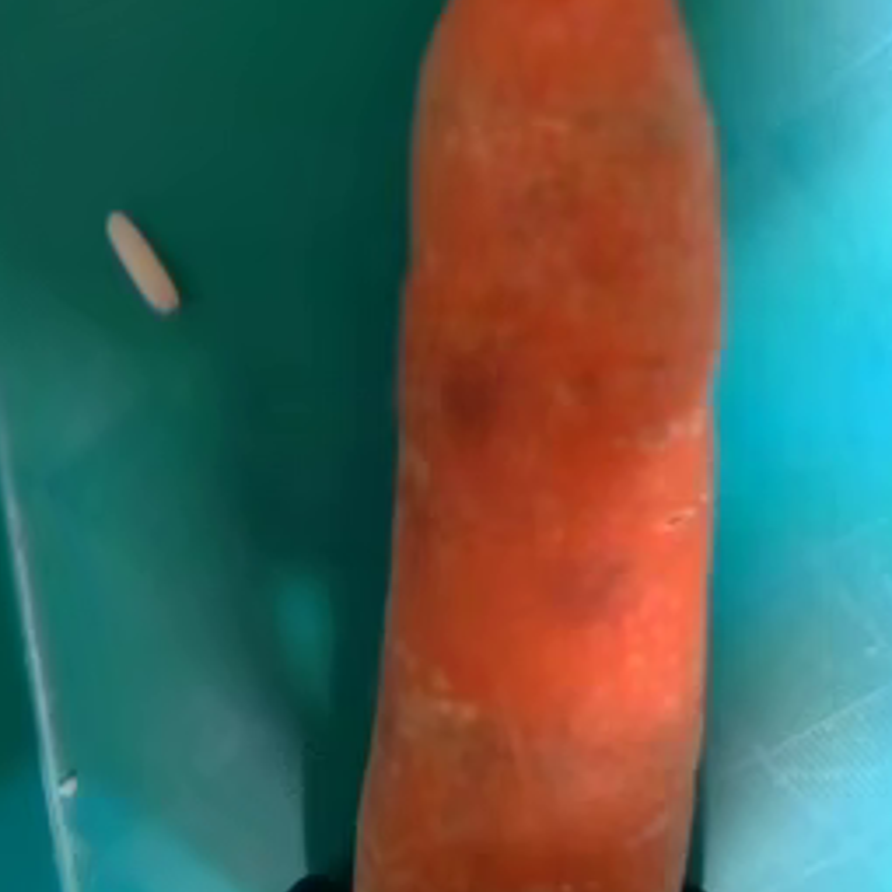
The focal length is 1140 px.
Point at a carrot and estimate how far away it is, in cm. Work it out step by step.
Pixel: (522, 830)
Edge pixels: (398, 523), (708, 548)
Size in pixels = sqrt((708 - 398)**2 + (548 - 523)**2) = 311 px
Physical size ~ 1.9 cm
Depth = focal length * physical size / size in pixels = 1140 * 1.9 / 311 = 7.0 cm
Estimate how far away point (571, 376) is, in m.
0.063
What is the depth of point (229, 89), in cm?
6.8
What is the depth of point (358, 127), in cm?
6.8
